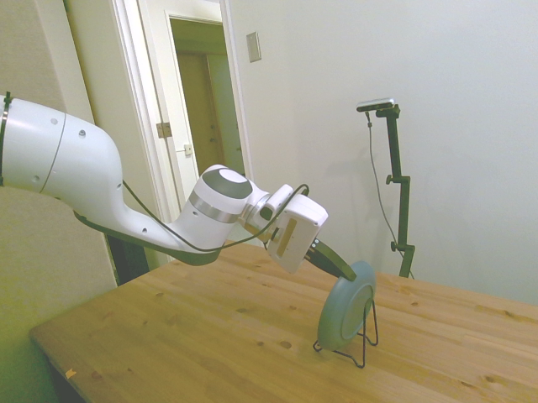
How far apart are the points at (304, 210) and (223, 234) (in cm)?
14.9
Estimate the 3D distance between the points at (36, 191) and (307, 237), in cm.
40.5
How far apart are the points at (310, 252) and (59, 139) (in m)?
0.434
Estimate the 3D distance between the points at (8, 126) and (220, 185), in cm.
28.0
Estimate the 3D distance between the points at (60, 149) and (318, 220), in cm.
37.8
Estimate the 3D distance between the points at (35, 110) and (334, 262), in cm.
49.9
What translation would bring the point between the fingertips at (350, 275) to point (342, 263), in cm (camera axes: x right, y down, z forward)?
-1.6, -2.4, -0.1
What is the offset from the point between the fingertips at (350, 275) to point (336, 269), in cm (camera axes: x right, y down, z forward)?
-2.7, -1.2, -0.4
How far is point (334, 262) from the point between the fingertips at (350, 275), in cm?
4.2
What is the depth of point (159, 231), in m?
0.541
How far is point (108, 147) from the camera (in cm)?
43.2
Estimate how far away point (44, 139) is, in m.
0.379
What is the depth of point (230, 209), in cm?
55.3
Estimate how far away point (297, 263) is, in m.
0.657
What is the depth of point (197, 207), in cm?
55.0
